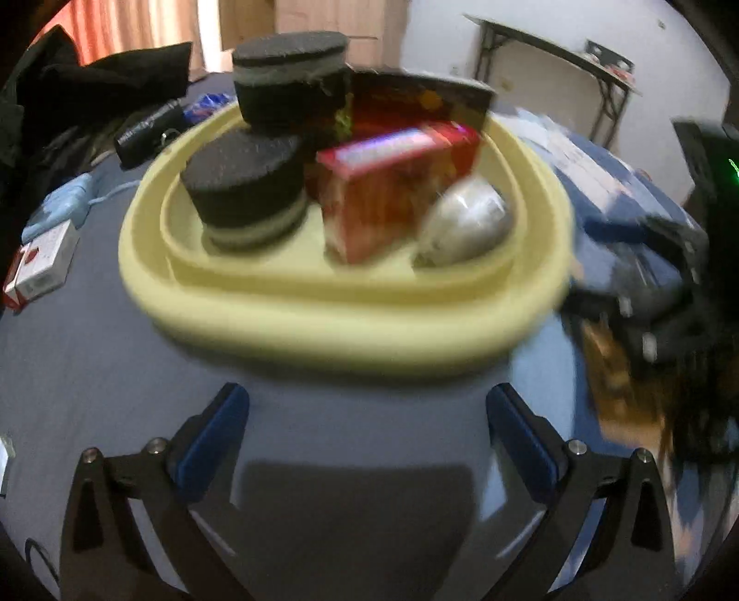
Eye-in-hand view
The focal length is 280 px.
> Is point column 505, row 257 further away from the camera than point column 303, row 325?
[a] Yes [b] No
[a] Yes
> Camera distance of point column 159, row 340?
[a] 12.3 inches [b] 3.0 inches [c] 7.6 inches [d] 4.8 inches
[d] 4.8 inches
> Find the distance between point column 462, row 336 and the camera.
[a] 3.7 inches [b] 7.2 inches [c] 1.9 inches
[a] 3.7 inches
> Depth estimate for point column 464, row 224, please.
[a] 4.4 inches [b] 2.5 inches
[a] 4.4 inches
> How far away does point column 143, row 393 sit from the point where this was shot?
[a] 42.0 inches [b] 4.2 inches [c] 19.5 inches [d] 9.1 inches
[b] 4.2 inches
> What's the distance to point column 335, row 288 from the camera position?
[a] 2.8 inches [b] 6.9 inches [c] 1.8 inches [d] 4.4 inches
[d] 4.4 inches
